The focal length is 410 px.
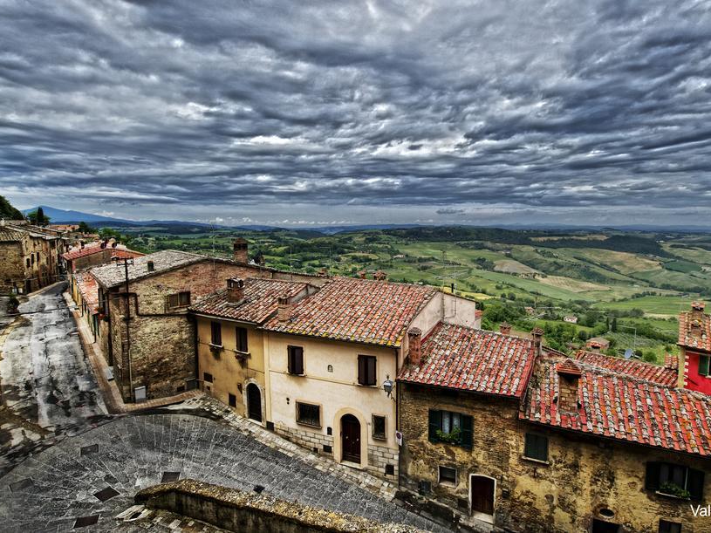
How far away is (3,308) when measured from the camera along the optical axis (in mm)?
44975

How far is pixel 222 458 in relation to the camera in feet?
67.4

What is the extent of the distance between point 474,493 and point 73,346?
109ft

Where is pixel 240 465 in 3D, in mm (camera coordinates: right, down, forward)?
(-5622, 9747, 20252)

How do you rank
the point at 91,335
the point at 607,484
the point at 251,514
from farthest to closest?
the point at 91,335 → the point at 607,484 → the point at 251,514

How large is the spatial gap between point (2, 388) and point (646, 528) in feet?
116

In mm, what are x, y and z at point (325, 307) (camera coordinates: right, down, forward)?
(-1688, 2372, 23610)

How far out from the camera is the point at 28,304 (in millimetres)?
48637

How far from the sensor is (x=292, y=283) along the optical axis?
27752 mm

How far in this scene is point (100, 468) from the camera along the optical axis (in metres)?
18.8

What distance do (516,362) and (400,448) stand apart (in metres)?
7.00

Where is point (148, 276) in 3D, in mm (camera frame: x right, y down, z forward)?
(-12431, 606, 25044)

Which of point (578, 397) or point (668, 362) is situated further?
point (668, 362)

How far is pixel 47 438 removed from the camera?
21.2 meters

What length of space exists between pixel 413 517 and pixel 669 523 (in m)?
9.79

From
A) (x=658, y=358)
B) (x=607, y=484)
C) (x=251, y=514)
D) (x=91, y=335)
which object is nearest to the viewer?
(x=251, y=514)

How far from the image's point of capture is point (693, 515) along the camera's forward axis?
49.0 ft

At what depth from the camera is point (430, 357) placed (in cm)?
2052

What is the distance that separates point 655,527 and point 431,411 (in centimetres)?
928

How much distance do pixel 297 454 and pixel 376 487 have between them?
179 inches

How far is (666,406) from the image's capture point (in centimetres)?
1638

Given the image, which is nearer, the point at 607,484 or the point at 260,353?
the point at 607,484

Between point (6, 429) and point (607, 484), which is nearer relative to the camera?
point (607, 484)
